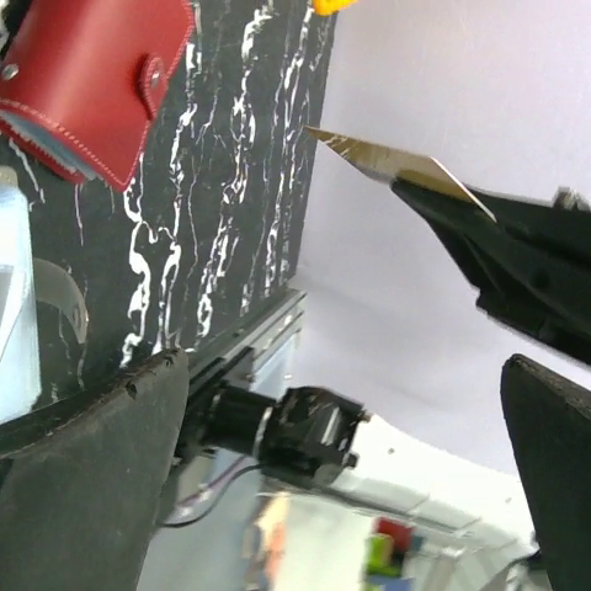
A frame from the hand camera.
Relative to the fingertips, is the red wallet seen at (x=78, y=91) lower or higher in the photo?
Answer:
higher
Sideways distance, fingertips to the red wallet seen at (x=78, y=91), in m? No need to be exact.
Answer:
0.11m to the left
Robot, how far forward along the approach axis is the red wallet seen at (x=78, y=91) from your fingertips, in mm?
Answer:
around 121mm
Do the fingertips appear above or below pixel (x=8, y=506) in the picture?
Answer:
above
